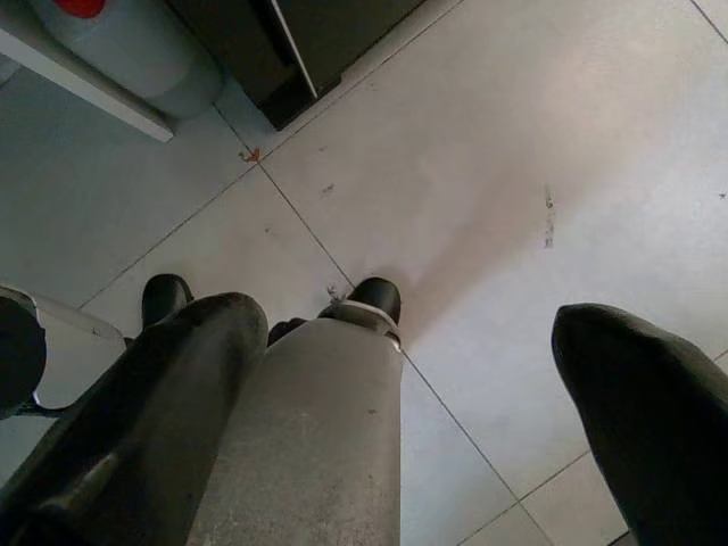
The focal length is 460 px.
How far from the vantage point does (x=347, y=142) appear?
621 mm

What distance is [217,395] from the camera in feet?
0.259

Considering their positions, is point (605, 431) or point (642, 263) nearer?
point (605, 431)

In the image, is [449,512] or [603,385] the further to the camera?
[449,512]

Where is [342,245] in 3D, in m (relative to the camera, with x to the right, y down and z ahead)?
(-0.024, -0.029, 0.623)

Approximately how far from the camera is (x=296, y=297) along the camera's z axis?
0.631 m

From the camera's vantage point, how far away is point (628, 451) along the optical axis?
3.02 inches

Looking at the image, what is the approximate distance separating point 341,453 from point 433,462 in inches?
21.96

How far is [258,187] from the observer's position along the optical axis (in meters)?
0.630

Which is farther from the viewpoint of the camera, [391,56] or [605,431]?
[391,56]

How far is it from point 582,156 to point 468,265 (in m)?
0.206

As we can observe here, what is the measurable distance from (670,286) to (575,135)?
23.4 centimetres

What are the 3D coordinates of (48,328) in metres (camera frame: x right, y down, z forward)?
(-0.209, 0.041, 0.306)

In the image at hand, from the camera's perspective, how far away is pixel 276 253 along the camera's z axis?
0.631 m

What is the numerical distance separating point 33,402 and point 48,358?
2.9 cm

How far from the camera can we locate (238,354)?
9.0cm

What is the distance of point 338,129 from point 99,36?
0.944 feet

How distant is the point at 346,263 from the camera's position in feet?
2.049

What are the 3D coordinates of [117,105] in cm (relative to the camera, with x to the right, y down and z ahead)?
(-28.3, -18.9, 53.3)

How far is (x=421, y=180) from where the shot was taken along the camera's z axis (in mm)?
608

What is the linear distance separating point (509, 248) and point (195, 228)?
43.1 cm
